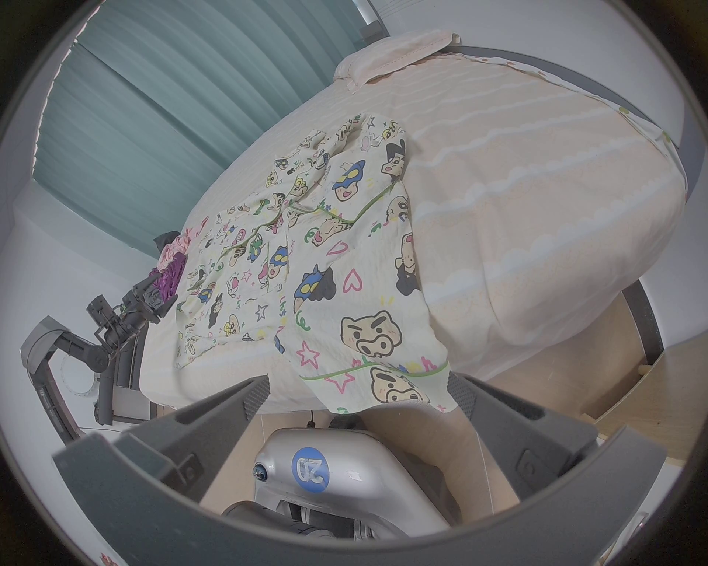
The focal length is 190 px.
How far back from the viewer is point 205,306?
1.084 ft

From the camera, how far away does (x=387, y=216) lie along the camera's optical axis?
0.584 ft

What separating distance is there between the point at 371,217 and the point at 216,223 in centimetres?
53.7

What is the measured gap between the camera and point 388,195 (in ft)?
0.64

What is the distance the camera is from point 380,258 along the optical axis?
17.1 cm

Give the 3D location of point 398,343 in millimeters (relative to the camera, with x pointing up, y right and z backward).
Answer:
(-47, 35, -143)

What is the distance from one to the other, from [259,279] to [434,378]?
9.93 inches

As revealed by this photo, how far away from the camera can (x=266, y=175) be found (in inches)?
18.28

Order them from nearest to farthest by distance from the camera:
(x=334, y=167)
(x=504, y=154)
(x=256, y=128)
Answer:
(x=504, y=154), (x=334, y=167), (x=256, y=128)

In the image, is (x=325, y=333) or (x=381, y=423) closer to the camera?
(x=325, y=333)

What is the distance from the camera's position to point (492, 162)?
0.511 ft

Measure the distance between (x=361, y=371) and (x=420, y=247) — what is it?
12.1cm

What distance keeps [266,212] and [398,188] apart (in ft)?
0.88

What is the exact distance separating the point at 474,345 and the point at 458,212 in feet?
0.38

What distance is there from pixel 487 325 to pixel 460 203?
113mm

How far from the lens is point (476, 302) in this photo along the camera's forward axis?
5.10 inches

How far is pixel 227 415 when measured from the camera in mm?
53

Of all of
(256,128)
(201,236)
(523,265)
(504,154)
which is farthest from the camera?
(256,128)

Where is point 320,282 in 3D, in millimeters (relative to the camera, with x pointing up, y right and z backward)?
(1, -34, -193)

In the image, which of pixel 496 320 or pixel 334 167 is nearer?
pixel 496 320

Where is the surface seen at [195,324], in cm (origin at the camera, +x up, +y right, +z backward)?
(-8.8, -33.7, -32.9)

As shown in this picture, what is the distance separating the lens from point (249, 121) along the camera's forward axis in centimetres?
108.7

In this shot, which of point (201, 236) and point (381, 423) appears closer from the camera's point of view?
point (381, 423)
